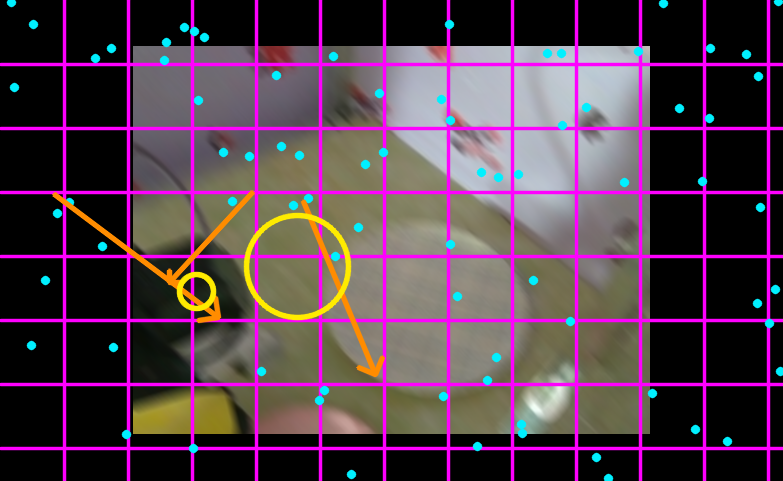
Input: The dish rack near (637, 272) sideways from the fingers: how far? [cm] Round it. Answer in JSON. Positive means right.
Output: {"right_cm": 11}
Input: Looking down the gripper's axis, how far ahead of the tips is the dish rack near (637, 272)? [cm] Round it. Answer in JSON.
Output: {"value_cm": 17}
